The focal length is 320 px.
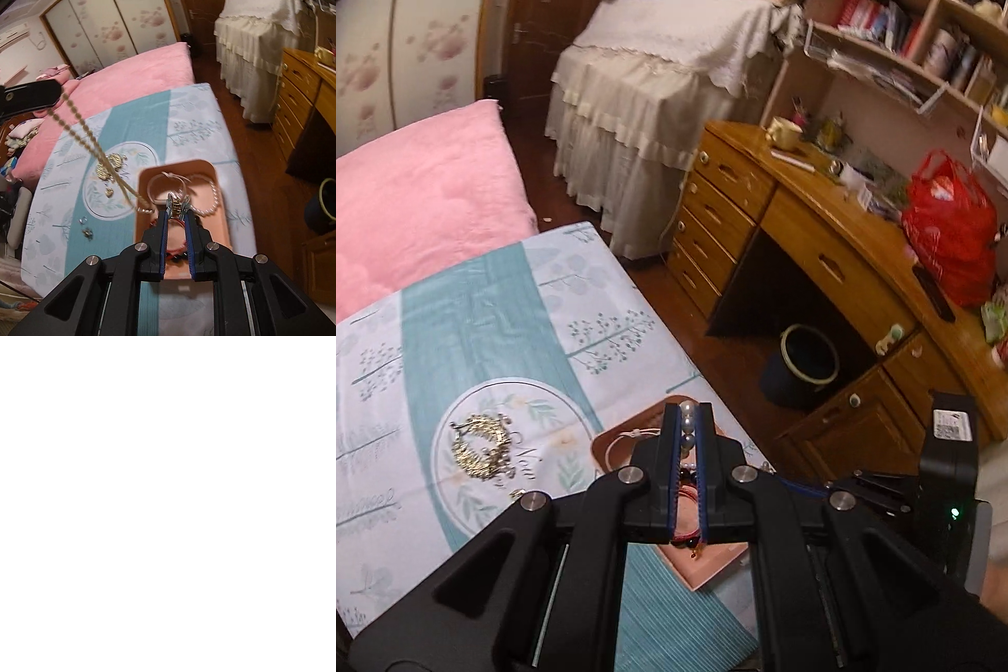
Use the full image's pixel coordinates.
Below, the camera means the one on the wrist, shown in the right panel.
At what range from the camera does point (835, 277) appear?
706 millimetres

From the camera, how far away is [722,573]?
27.6 centimetres

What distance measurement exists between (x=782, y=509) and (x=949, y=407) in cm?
12.9

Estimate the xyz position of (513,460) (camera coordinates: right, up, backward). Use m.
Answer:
(-0.178, -0.140, -0.305)

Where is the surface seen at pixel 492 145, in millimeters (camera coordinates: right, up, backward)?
(-703, 720, -917)

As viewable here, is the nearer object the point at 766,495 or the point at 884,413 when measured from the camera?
the point at 766,495

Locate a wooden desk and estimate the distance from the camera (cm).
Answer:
(842,249), 66.0 cm

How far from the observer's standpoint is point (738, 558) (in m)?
0.287

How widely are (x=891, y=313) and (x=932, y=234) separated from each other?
0.248 meters

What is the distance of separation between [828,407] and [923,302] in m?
0.443

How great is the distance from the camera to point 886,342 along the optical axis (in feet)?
2.071

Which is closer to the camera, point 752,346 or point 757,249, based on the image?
point 757,249

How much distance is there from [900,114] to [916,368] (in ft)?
3.042

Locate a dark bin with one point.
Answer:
(805, 365)

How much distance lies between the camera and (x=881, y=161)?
2.868 ft

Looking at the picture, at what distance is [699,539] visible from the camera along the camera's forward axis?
28.9 cm

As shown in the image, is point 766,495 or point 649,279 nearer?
point 766,495

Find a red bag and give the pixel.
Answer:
[950, 228]

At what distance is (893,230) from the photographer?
2.369 feet

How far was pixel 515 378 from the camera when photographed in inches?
14.17
